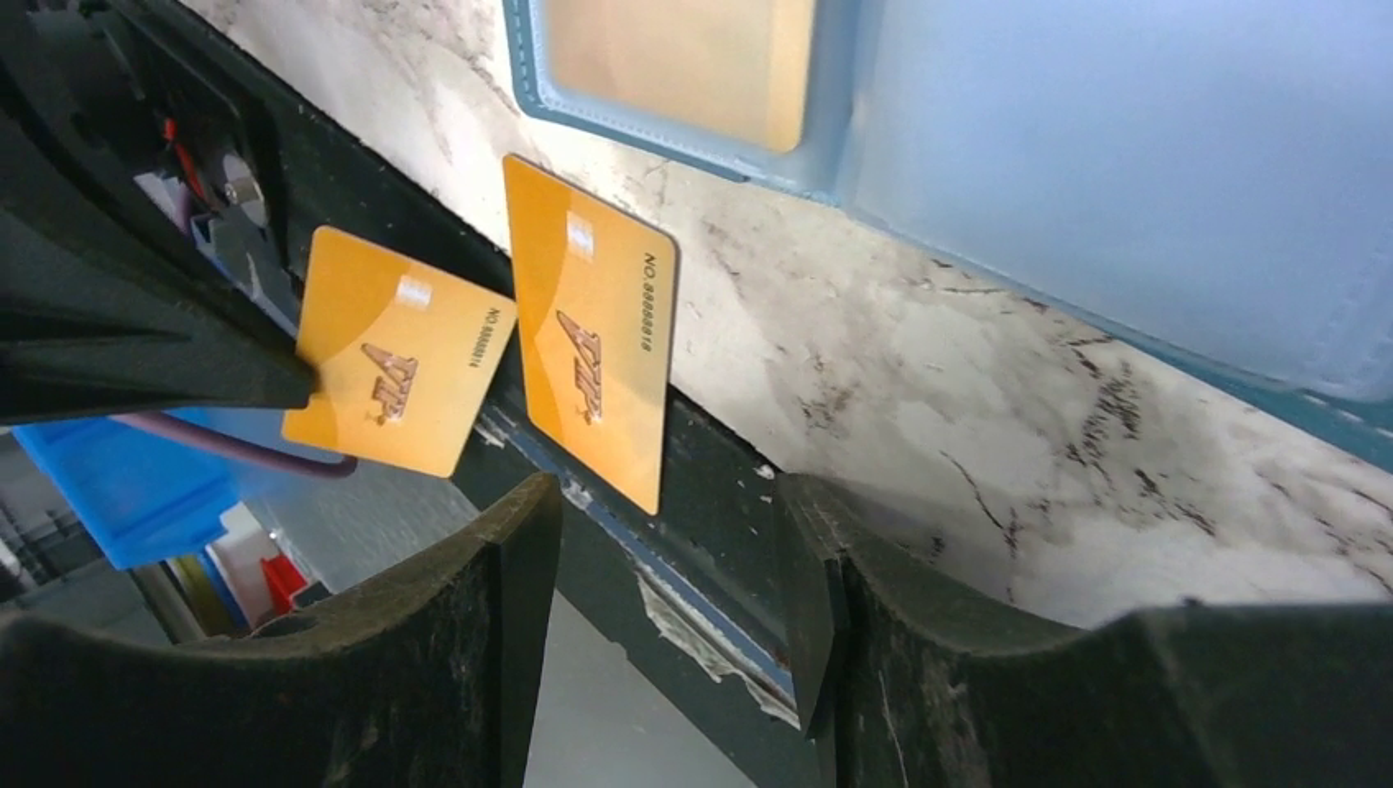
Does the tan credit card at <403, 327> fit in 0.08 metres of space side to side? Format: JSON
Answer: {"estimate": true}
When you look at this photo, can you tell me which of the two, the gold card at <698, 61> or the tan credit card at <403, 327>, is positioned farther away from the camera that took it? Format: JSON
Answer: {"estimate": "tan credit card"}
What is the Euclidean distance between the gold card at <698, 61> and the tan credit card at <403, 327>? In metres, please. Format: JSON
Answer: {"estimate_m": 0.128}
